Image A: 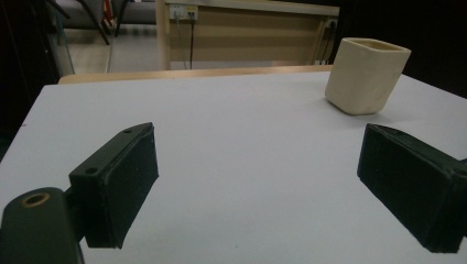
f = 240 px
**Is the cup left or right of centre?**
right

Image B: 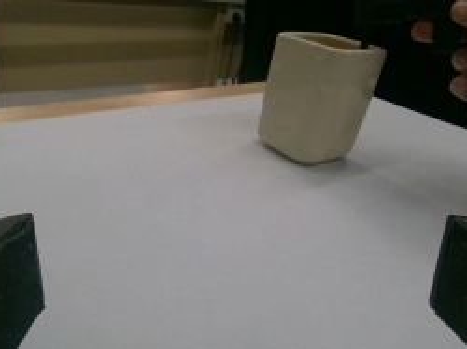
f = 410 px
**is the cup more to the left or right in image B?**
right

